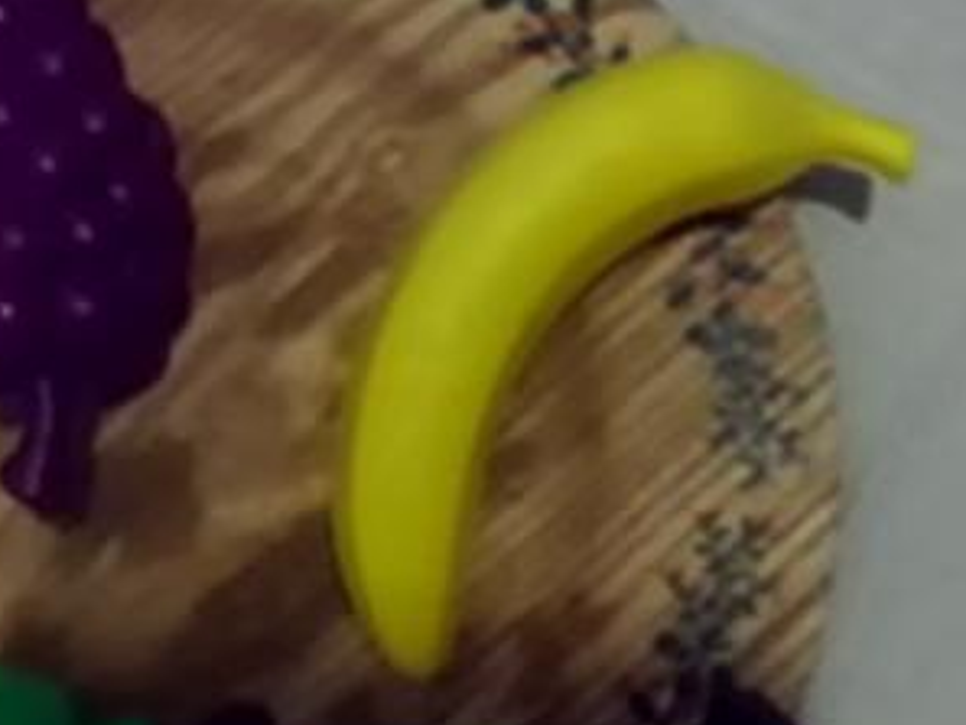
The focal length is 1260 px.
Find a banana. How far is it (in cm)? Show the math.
Position in the image: (681, 134)
Edges: (337, 542), (779, 75)
Span in pixels = sqrt((779 - 337)^2 + (542 - 75)^2) = 643 px
Actual span: about 13.8 cm
Distance from the camera = focal length * actual span / span in pixels = 1260 * 13.8 / 643 = 27.0 cm
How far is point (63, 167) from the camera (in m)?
0.255
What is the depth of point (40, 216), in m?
0.251
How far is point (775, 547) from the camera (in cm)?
26.4
